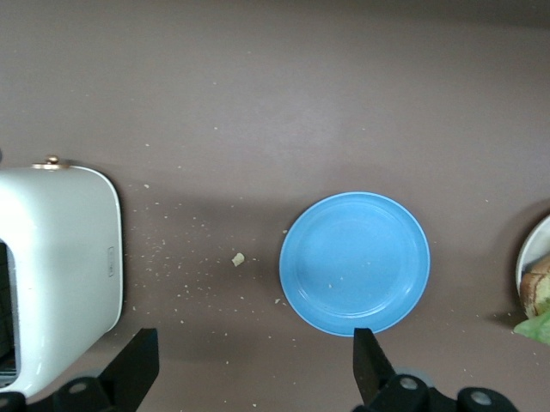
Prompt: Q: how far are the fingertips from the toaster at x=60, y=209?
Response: about 265 mm

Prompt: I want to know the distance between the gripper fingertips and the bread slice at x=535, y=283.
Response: about 432 mm

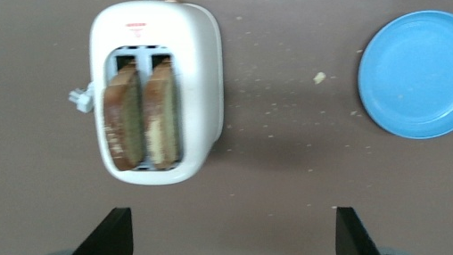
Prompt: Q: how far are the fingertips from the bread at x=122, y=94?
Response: about 230 mm

